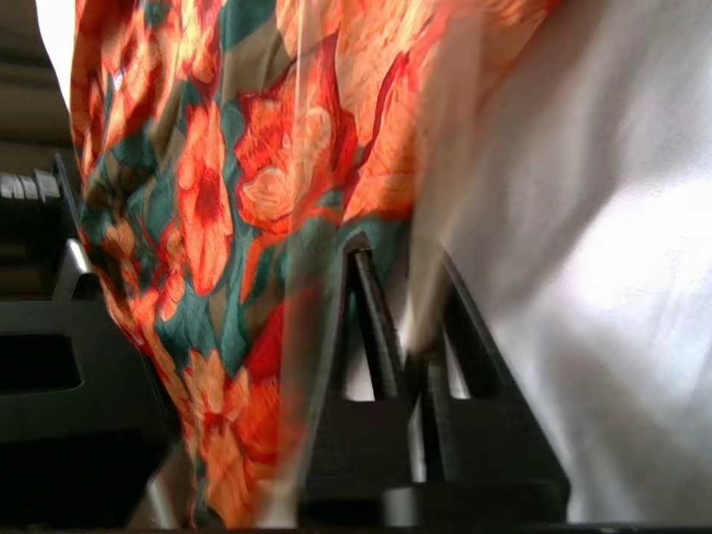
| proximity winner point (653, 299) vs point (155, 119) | Point (653, 299). |
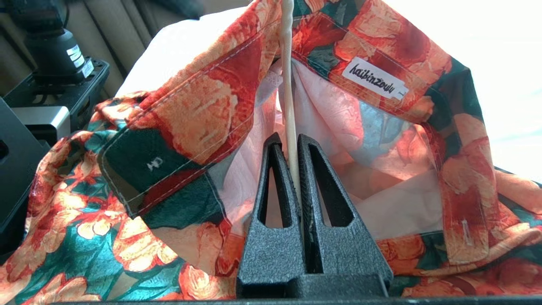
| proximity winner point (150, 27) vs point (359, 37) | Point (359, 37). |
